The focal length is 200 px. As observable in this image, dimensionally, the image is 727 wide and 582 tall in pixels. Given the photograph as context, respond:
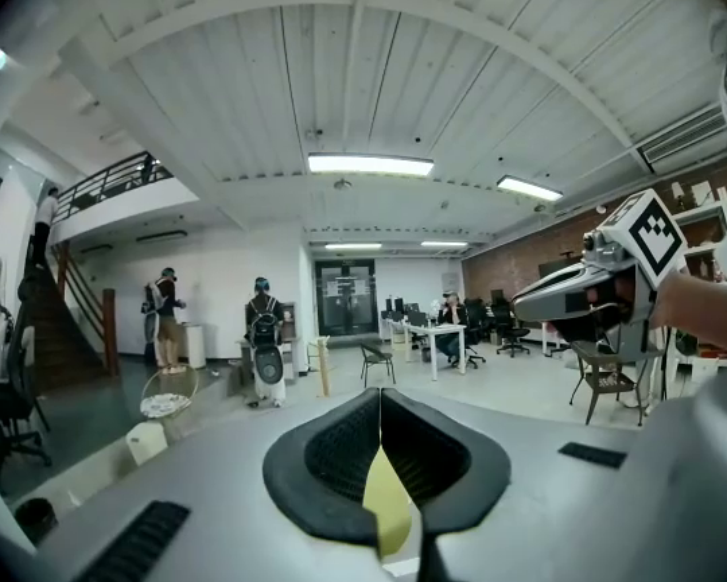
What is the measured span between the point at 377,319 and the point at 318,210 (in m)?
3.083

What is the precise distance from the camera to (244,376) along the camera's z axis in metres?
2.869

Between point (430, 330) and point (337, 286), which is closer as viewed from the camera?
point (430, 330)

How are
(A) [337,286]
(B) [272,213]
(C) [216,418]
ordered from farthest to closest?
1. (A) [337,286]
2. (B) [272,213]
3. (C) [216,418]

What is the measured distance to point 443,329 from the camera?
2744 mm

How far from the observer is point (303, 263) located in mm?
3893

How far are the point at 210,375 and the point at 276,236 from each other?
97.88 inches

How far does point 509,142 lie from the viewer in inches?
64.94

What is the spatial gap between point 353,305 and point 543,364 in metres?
4.212

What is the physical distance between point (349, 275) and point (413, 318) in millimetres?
2372

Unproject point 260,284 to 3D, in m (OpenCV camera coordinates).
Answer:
(-1.331, -0.075, 2.492)

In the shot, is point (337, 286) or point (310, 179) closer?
point (310, 179)

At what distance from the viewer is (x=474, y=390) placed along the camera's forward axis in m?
2.196

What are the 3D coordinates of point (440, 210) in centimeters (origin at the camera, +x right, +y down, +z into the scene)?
(146.3, -153.5, 354.5)

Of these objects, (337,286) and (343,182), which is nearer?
(343,182)

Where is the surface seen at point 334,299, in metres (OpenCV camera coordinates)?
(-0.742, 0.225, 5.172)

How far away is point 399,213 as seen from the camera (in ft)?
11.962

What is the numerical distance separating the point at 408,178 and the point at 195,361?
425.7 cm

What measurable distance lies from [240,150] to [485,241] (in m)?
5.449

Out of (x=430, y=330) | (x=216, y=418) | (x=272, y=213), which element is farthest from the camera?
(x=272, y=213)

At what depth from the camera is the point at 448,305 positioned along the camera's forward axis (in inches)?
127.30

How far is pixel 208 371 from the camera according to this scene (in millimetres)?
2612

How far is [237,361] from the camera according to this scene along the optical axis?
309.4cm
